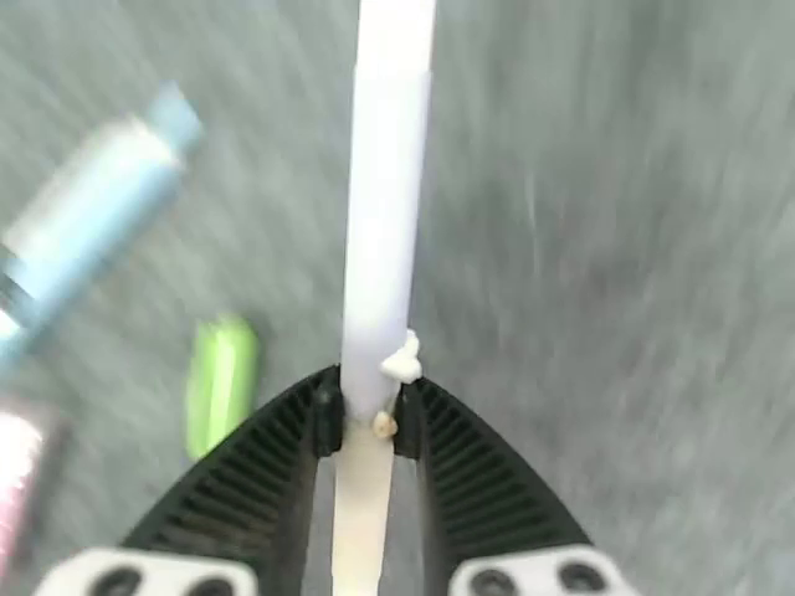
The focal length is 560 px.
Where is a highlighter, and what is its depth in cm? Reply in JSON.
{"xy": [221, 381], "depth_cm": 15.8}
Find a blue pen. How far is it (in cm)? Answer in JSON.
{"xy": [98, 236], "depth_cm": 15.1}
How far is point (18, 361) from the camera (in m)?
0.159
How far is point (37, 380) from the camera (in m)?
0.161
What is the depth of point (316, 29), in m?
0.149
